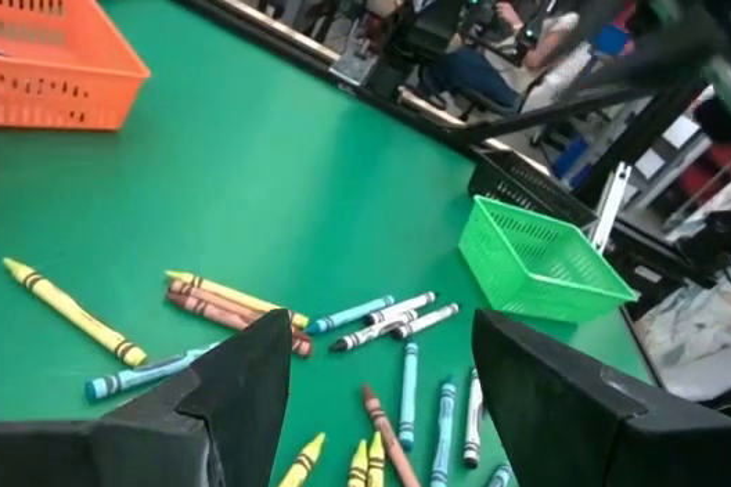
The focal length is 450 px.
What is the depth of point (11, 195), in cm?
25.8
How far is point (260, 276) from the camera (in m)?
0.303
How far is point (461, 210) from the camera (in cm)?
53.4
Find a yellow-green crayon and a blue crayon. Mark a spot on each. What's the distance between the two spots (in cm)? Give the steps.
Yellow-green crayon: at (125, 350), depth ~ 21.5 cm
Blue crayon: at (353, 313), depth ~ 30.7 cm
Offset in the image plane ~ 11.3 cm
Depth offset = 30.7 - 21.5 = 9.2 cm
Straight-line distance = sqrt(offset in the image plane**2 + depth offset**2) = sqrt(11.3**2 + 9.2**2) = 14.6 cm
